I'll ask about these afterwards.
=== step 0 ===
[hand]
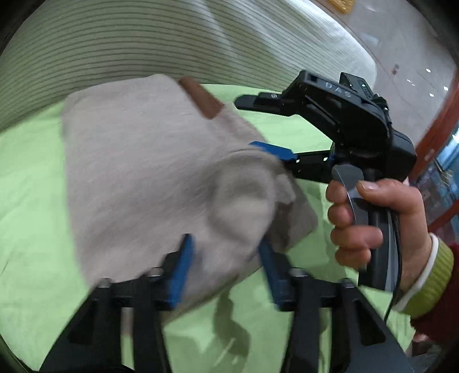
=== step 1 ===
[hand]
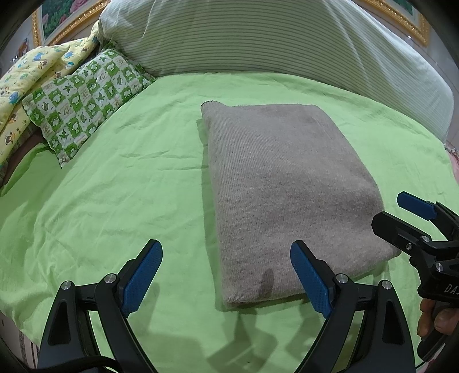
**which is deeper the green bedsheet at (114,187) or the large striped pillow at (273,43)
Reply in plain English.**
Between the green bedsheet at (114,187) and the large striped pillow at (273,43), the object deeper in the scene is the large striped pillow.

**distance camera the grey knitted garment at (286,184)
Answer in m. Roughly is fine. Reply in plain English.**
The distance from the camera to the grey knitted garment at (286,184) is 0.18 m.

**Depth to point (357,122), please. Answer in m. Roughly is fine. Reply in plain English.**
The distance from the camera to point (357,122) is 0.33 m.

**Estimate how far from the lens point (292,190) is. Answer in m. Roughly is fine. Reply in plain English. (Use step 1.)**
The depth of point (292,190) is 0.17 m.

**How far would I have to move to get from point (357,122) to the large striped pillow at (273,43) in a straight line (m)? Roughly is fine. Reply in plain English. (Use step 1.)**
Point (357,122) and the large striped pillow at (273,43) are 0.29 m apart.

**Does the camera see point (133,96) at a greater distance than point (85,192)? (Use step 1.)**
Yes

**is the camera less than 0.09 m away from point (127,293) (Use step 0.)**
Yes

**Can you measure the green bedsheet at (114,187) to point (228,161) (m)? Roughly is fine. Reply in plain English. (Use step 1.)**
Measured in 3D, the distance from the green bedsheet at (114,187) to point (228,161) is 0.19 m.

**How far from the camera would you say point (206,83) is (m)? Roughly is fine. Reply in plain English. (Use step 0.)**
The depth of point (206,83) is 0.30 m.

